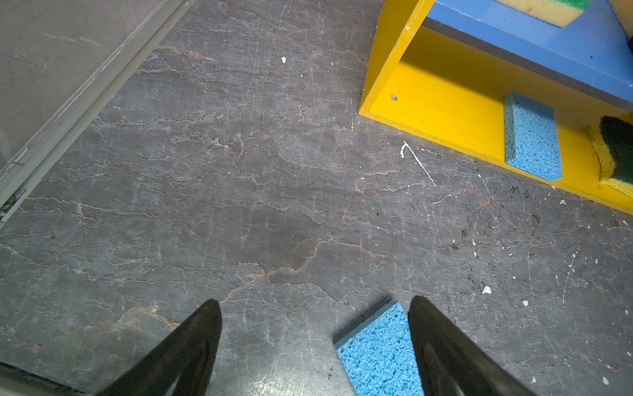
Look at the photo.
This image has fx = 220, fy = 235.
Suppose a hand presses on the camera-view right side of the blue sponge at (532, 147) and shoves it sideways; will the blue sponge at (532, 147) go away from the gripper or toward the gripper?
toward the gripper
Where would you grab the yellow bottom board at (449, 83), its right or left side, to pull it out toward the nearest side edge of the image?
right
